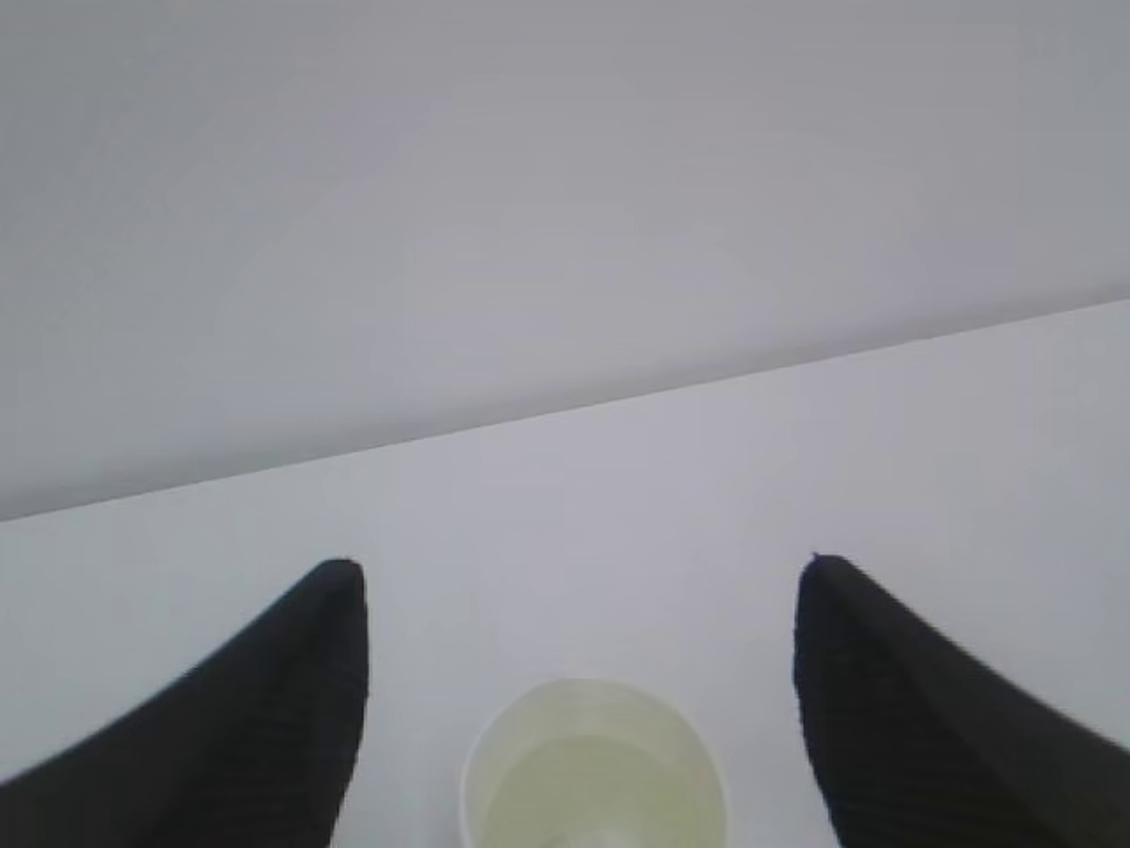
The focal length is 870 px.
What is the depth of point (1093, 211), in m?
0.54
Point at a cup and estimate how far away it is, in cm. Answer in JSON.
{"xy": [595, 765], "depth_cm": 26.3}
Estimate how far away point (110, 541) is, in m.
0.43
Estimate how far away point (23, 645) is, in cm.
37.7
